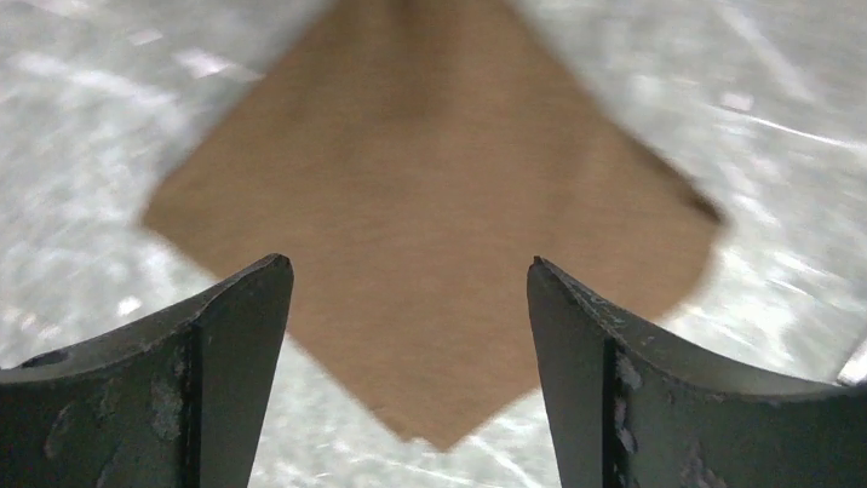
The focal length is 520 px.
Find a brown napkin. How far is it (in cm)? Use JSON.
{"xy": [417, 161], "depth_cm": 29.6}
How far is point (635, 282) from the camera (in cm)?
30.8
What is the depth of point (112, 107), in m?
0.32
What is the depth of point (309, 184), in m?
0.31
